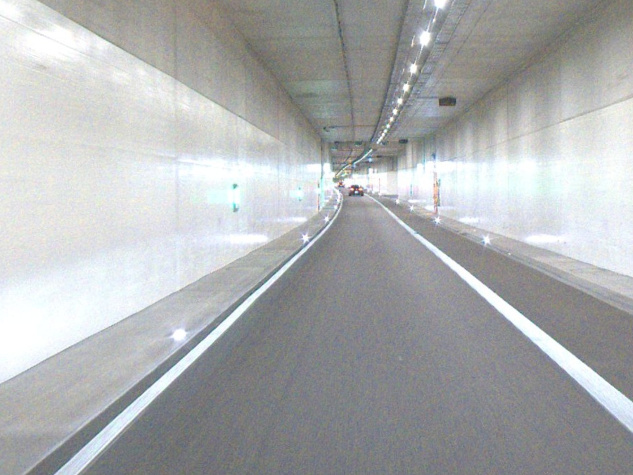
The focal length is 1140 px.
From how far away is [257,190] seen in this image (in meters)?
29.2

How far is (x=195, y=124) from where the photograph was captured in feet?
61.6

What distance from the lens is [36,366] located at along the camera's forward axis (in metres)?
9.88

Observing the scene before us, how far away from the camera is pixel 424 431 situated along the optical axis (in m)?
7.49

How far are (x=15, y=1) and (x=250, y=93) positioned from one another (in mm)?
18726

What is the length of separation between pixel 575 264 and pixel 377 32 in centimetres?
677

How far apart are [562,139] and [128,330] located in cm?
1644

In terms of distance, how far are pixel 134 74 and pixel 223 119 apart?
328 inches

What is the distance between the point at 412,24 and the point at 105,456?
17.9m

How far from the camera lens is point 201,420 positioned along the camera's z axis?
7.90 m

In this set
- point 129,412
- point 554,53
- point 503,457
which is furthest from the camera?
point 554,53

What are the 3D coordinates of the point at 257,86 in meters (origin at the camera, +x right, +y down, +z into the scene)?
(-1.54, -3.78, 29.88)

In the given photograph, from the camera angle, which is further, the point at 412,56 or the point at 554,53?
the point at 412,56

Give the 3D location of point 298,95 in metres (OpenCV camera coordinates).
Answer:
(-0.66, -5.01, 41.92)

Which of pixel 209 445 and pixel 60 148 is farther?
pixel 60 148

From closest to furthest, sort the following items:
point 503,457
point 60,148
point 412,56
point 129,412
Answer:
point 503,457 → point 129,412 → point 60,148 → point 412,56

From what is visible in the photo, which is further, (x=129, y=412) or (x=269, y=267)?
(x=269, y=267)

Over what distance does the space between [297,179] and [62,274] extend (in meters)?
36.4

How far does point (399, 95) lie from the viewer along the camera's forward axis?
42.5 metres

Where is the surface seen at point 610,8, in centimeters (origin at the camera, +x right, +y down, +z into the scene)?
(556, -411, 2104)

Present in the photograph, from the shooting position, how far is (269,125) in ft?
109

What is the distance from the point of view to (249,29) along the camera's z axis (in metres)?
24.9

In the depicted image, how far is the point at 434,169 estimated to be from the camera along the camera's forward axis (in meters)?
71.3
